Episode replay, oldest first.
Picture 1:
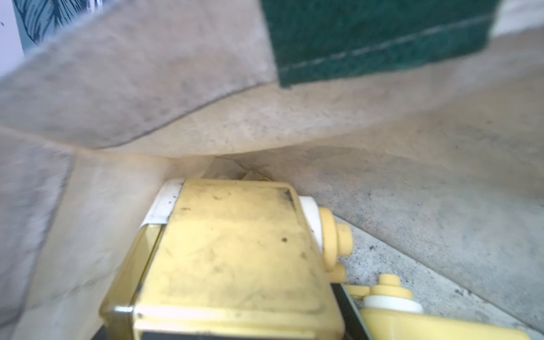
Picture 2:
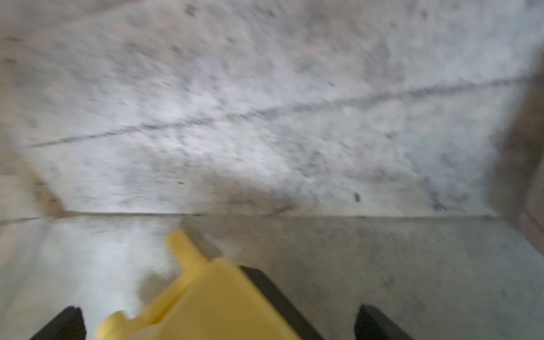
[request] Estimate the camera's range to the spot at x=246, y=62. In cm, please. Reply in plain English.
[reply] It's roughly 11.1 cm from the lens.
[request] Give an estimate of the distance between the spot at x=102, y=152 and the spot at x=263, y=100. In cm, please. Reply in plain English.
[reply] Around 8.8 cm.
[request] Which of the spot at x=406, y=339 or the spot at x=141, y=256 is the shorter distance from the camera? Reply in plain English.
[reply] The nearer one is the spot at x=406, y=339.
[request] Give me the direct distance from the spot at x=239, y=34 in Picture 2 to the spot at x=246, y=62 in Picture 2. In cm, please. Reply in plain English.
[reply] I'd say 1.0 cm.
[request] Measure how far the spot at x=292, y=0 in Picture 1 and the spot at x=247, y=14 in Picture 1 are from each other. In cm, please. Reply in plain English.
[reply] About 0.8 cm apart.
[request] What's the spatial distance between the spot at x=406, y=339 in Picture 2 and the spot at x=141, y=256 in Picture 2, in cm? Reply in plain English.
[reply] Approximately 12.1 cm.
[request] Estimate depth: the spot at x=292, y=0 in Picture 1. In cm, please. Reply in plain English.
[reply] Roughly 5.1 cm from the viewpoint.
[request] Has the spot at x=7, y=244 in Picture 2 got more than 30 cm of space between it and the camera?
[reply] no
